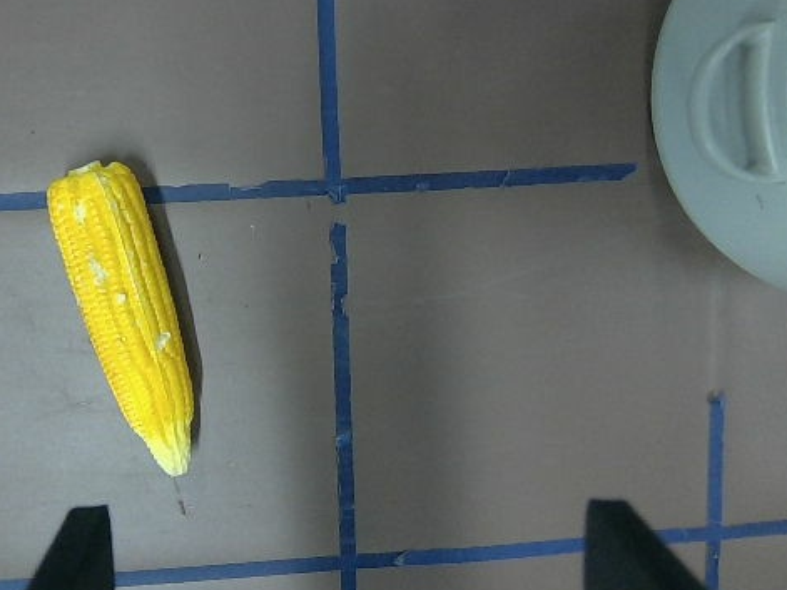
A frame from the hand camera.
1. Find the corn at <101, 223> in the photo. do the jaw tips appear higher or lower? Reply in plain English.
In the photo, the jaw tips appear lower than the corn at <101, 223>.
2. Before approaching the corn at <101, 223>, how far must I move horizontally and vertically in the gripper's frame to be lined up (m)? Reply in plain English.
In the end effector's frame, pointing the fingers straight at the corn at <101, 223> calls for a shift of 0.108 metres left and 0.042 metres up.
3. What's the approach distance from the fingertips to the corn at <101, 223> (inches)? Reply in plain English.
Counting only the direction the gripper points, the corn at <101, 223> is ahead of the jaw tips by 10.0 inches.
